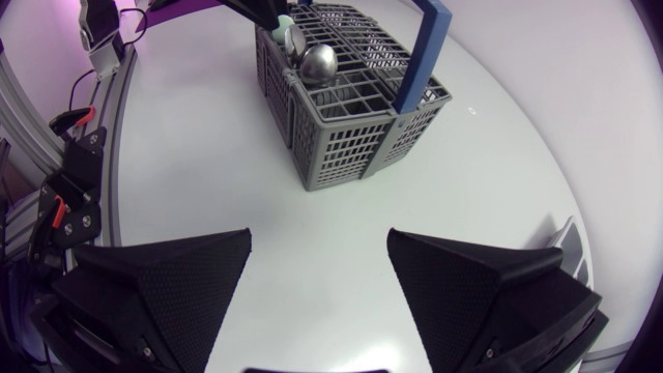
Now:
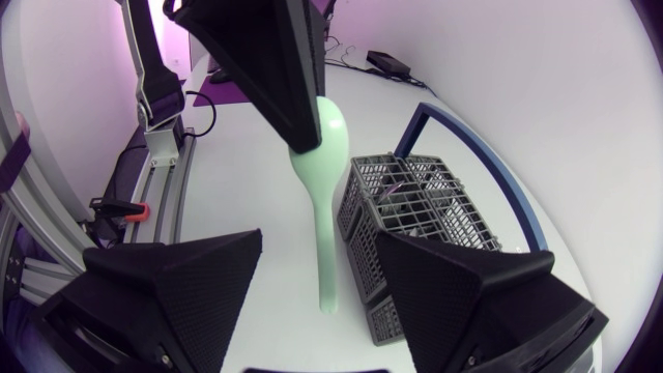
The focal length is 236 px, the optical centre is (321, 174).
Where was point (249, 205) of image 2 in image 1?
[180, 84]
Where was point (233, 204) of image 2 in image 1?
[167, 87]
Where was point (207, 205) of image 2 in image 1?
[145, 95]
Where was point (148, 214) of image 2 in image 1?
[94, 113]
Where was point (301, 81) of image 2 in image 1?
moved
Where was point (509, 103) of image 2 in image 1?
out of view
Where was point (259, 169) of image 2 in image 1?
[191, 57]
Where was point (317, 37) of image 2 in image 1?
out of view
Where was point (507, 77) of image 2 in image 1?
out of view
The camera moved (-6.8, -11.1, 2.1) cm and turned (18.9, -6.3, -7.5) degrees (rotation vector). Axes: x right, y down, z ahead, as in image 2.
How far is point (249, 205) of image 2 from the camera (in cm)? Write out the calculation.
Match in image 1: (180, 84)
Lens distortion: too large to triangulate
Depth by eye ≈ 36.4 cm
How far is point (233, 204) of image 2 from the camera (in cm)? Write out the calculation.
Match in image 1: (167, 87)
Lens distortion: too large to triangulate
Depth by eye ≈ 36.1 cm
